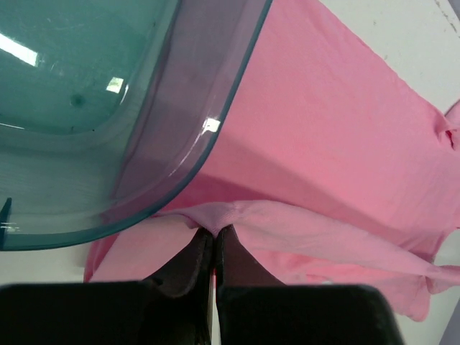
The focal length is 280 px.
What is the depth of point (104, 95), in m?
0.188
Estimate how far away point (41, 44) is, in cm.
16.4
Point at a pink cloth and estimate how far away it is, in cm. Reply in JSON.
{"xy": [326, 134], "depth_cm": 30.8}
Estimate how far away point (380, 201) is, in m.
0.398
